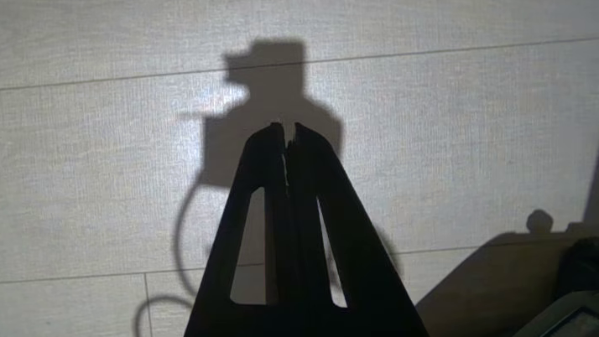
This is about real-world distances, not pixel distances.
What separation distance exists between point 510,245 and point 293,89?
27.0 cm

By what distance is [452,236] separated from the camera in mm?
571

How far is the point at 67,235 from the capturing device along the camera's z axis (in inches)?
21.10

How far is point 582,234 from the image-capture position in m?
0.582

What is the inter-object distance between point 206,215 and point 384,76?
224 mm

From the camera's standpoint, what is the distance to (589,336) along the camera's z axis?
35.4 centimetres

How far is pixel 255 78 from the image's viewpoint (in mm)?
537

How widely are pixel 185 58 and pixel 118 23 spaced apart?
2.92 inches

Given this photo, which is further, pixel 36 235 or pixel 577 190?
pixel 577 190

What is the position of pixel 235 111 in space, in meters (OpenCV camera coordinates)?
(-0.065, -0.057, 0.539)

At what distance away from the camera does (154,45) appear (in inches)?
20.67

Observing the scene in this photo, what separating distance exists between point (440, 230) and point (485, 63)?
0.559 feet

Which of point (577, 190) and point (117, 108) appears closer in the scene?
point (117, 108)

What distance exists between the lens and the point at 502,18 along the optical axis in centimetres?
55.2

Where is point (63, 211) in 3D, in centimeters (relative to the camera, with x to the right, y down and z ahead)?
(-24.1, 4.4, 53.3)

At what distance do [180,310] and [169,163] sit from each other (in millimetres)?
154

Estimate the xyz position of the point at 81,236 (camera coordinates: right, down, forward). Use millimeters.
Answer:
(-223, 70, 537)

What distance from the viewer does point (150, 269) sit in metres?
0.547

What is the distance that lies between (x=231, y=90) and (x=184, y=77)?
4.8cm

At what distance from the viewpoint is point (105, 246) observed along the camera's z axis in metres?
0.540
